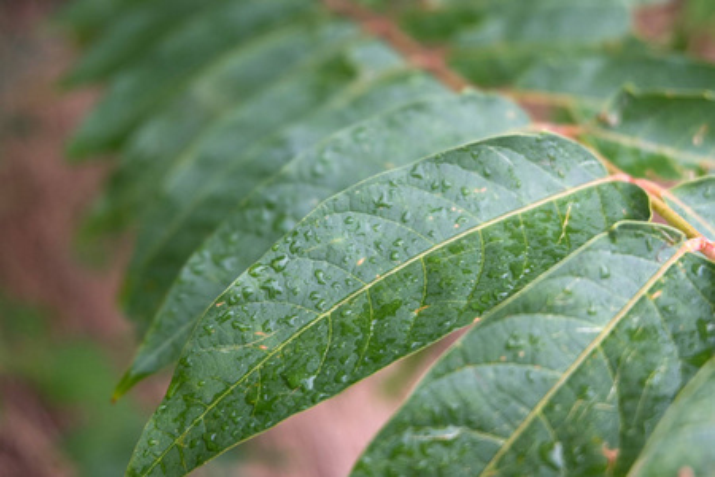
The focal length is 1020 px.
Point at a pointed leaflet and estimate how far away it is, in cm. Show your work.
Pixel: (305, 196)
Edge pixels: (118, 390), (496, 97)
Apparent span = √((496 − 118)² + (390 − 97)²) = 478 px
Actual span ≈ 10.0 cm
Distance from the camera = focal length × actual span ÷ apparent span = 1020 × 10.0 ÷ 478 = 21.3 cm
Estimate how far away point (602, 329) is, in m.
0.174
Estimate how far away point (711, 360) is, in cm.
17.1
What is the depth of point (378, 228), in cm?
18.5
